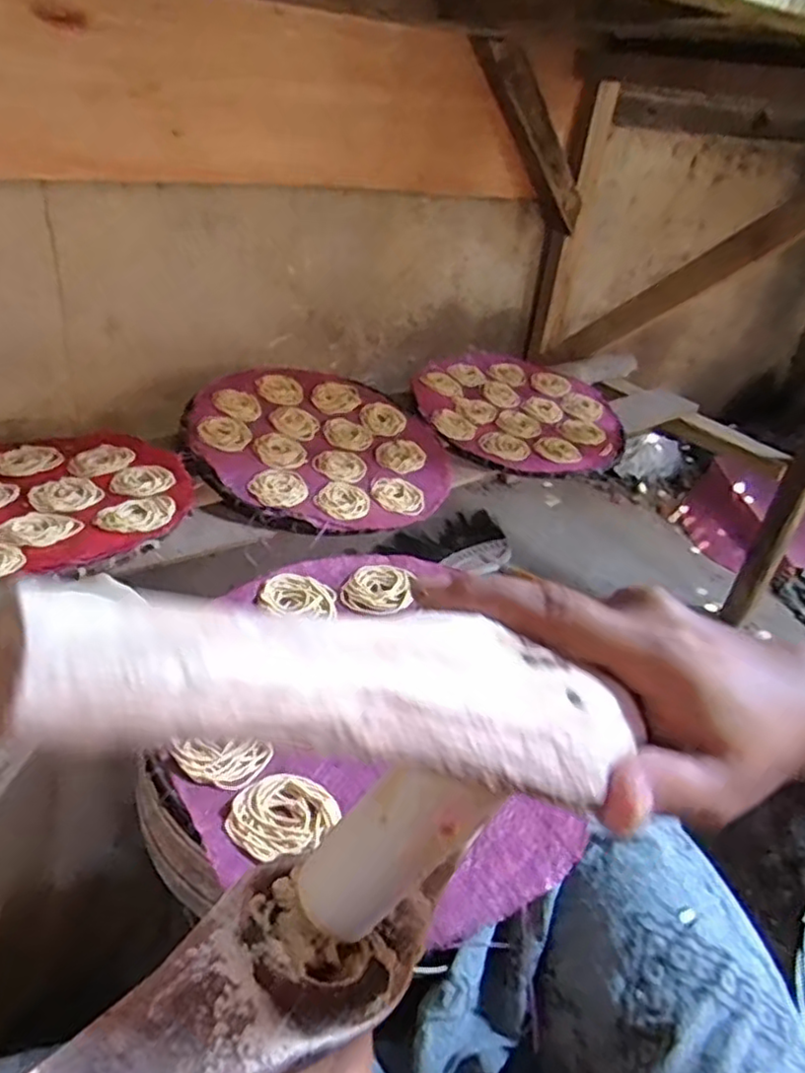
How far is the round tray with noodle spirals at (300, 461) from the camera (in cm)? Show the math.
Opposite edges: (181, 451), (447, 451)
Actual size ≈ 36.7 cm
Apparent size = 447 − 181 = 266 px
Focal length ≈ 670 px
Depth = focal length × actual size ÷ apparent size = 670 × 36.7 ÷ 266 = 92.4 cm
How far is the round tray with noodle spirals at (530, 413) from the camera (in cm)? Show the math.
Opposite edges: (410, 388), (624, 449)
Actual size ≈ 37.0 cm
Apparent size = √((624 − 410)² + (449 − 388)²) = 223 px
Depth = focal length × actual size ÷ apparent size = 670 × 37.0 ÷ 223 = 111.2 cm
